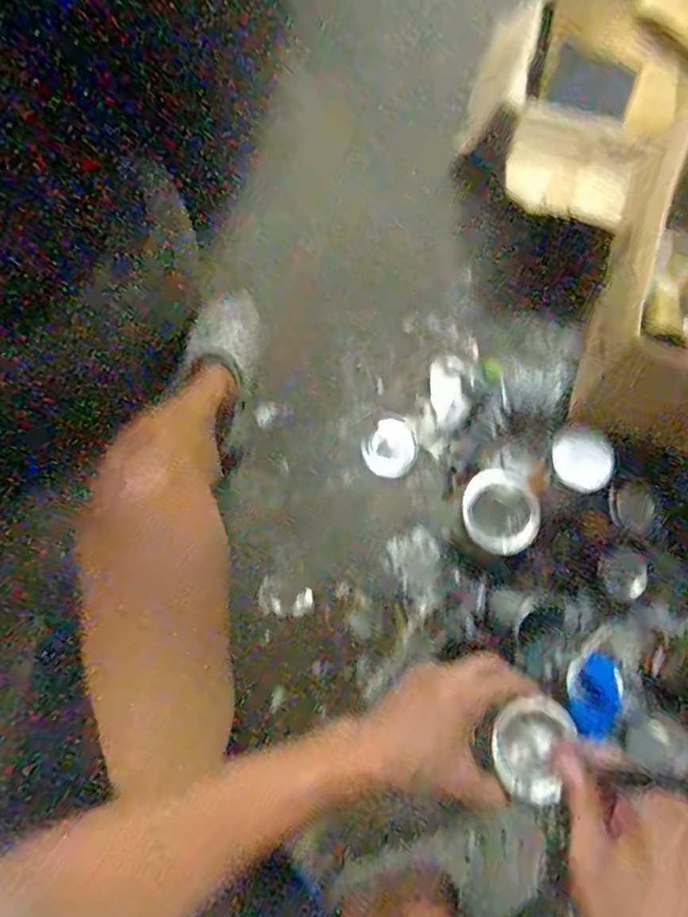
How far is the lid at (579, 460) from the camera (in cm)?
71.6
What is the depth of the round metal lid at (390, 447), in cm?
95.3
